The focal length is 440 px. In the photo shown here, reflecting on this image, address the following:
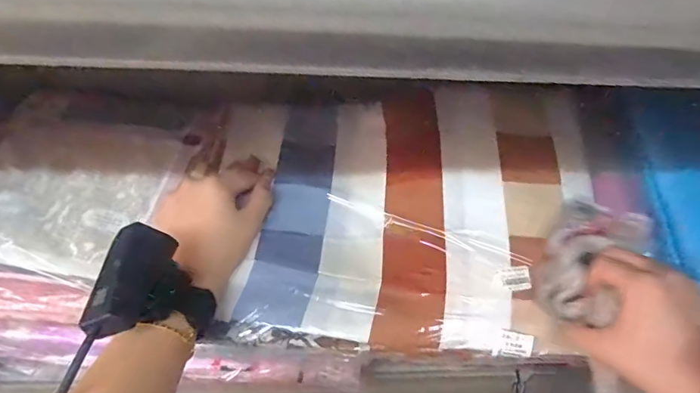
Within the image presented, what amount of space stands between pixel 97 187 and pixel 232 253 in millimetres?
168

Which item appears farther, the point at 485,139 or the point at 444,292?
the point at 485,139

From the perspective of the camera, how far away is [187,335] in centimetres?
30.2

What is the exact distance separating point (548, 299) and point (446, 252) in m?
0.087

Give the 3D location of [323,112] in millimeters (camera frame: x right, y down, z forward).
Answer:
(-24, -84, 460)

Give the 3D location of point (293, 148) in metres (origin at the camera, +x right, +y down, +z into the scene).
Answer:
(-0.054, -0.047, 0.459)

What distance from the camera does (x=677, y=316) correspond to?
0.245 metres

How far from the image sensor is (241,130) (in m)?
0.460

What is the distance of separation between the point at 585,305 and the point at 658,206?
0.489 ft

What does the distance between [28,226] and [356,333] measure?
0.962 ft

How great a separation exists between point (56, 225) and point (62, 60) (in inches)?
11.89

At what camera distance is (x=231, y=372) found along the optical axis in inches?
17.06

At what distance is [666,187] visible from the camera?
1.238ft

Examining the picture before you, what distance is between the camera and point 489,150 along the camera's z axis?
398 mm

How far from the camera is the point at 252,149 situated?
1.491ft

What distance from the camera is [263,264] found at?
15.21 inches

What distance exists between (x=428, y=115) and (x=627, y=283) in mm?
230

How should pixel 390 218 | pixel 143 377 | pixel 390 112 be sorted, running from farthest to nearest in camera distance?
pixel 390 112 > pixel 390 218 > pixel 143 377

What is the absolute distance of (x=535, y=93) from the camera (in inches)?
16.57

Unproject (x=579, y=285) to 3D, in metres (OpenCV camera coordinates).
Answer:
(0.170, 0.066, 0.305)

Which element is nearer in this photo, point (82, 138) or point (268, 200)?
point (268, 200)

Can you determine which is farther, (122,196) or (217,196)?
(122,196)

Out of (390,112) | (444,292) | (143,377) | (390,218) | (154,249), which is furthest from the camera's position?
(390,112)
